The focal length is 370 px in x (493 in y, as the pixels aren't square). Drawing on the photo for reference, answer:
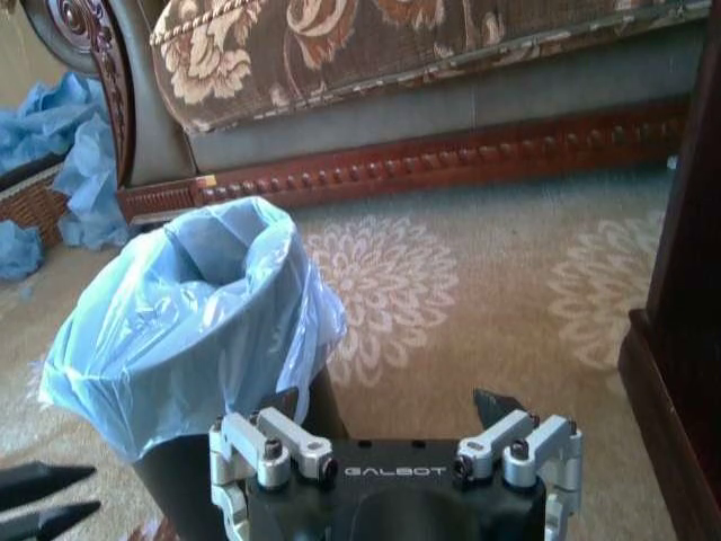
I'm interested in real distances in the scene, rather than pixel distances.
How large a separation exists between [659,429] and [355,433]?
1.194 ft

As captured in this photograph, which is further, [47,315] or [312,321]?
[47,315]

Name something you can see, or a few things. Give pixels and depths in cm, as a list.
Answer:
- hem (148, 395): 27.9 cm

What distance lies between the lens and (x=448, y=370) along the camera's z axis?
0.567 m

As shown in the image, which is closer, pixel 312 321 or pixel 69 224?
pixel 312 321

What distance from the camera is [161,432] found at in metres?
0.283

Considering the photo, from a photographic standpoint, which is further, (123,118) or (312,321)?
(123,118)

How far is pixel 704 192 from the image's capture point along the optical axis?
36.6cm

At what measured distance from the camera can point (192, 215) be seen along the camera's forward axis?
43.2 cm

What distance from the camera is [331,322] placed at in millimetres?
339

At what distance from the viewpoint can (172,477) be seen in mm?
326

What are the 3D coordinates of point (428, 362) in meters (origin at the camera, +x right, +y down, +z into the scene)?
(0.103, 0.102, 0.585)

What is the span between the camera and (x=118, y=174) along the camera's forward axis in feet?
3.120

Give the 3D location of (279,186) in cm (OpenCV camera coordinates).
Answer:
(-20.1, -16.2, 87.6)

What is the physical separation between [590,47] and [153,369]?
0.757 meters

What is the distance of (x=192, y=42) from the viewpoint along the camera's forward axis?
0.703m

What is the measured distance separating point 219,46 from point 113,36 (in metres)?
0.302

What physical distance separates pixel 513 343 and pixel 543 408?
0.101 meters
